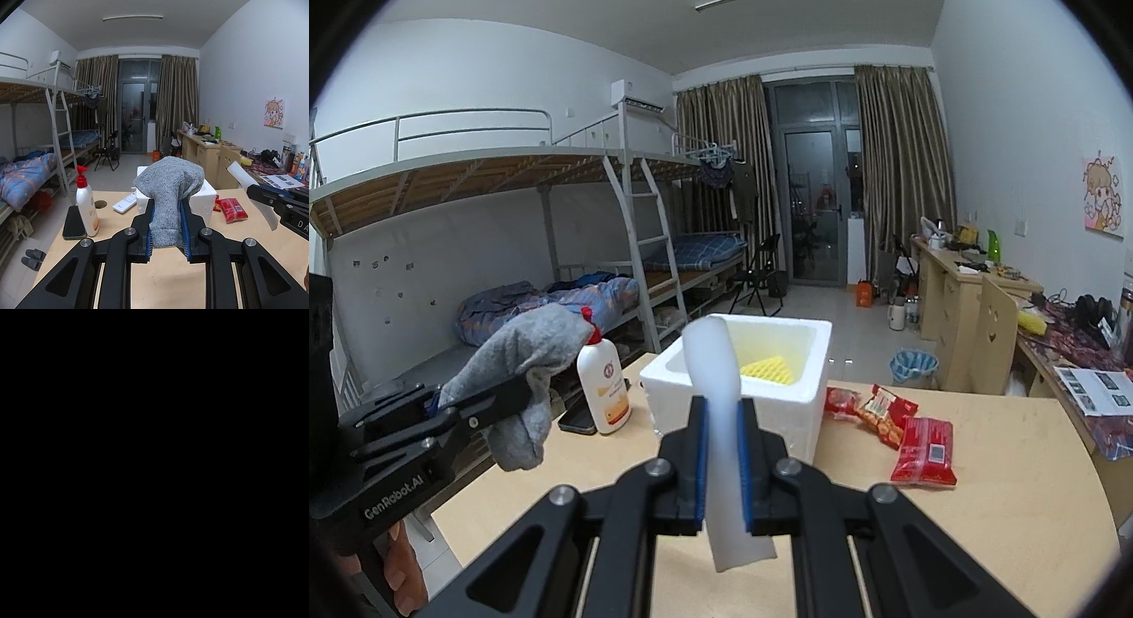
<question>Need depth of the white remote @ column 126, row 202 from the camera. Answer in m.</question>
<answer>The range from the camera to the white remote @ column 126, row 202 is 0.49 m.</answer>
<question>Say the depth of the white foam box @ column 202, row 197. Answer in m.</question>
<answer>The white foam box @ column 202, row 197 sits 0.28 m from the camera.</answer>
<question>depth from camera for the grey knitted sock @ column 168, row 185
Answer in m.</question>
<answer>The image puts the grey knitted sock @ column 168, row 185 at a depth of 0.11 m.</answer>
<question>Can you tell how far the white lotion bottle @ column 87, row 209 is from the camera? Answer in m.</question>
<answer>The camera sees the white lotion bottle @ column 87, row 209 at a depth of 0.32 m.</answer>
